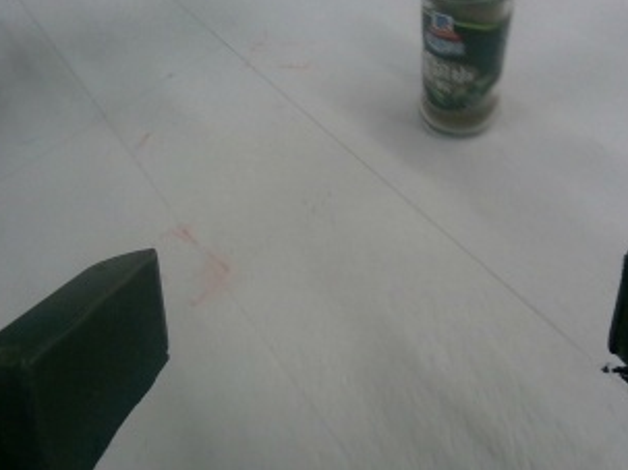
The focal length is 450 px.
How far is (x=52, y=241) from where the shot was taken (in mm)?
247

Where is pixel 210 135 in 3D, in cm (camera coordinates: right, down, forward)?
(-5.9, -5.7, 26.3)

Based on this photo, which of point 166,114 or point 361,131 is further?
point 166,114

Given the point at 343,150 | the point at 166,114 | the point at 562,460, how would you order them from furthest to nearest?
the point at 166,114, the point at 343,150, the point at 562,460

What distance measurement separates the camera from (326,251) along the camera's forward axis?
0.208 metres

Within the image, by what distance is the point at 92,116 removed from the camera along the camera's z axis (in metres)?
0.294

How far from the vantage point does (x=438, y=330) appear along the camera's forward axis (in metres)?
0.178

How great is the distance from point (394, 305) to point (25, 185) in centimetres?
22.8

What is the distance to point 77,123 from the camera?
294 millimetres

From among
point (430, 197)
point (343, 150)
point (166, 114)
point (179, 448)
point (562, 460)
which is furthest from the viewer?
point (166, 114)

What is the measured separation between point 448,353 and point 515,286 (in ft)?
0.130

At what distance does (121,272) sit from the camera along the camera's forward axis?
0.259 ft

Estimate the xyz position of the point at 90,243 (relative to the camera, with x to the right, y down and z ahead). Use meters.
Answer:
(-0.116, 0.004, 0.241)

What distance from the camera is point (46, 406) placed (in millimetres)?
59

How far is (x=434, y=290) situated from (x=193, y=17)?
26.8 cm

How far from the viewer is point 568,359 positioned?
0.161 m

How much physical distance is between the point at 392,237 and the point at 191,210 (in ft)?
0.346

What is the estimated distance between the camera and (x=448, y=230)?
0.654ft

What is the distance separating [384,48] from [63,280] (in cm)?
22.0

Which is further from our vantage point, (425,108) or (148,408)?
(425,108)

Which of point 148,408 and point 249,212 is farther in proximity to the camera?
point 249,212

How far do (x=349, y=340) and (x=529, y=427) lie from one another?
0.073 m

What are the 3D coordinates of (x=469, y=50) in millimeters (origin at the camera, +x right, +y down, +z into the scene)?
(65, -77, 183)
